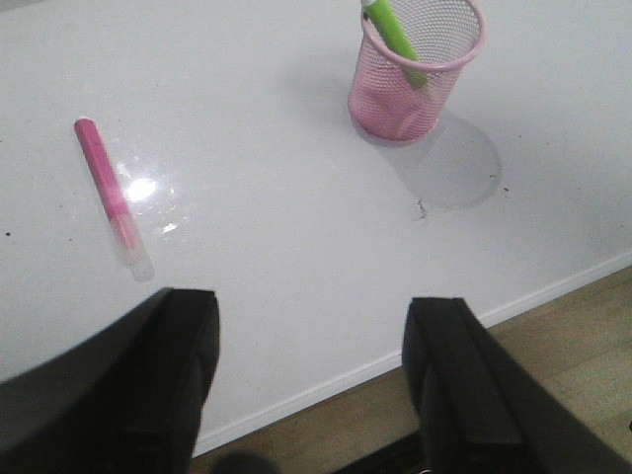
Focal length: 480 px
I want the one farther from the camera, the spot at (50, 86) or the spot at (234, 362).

The spot at (50, 86)

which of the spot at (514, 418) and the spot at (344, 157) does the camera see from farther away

The spot at (344, 157)

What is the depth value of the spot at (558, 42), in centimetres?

Roughly 47.8 centimetres

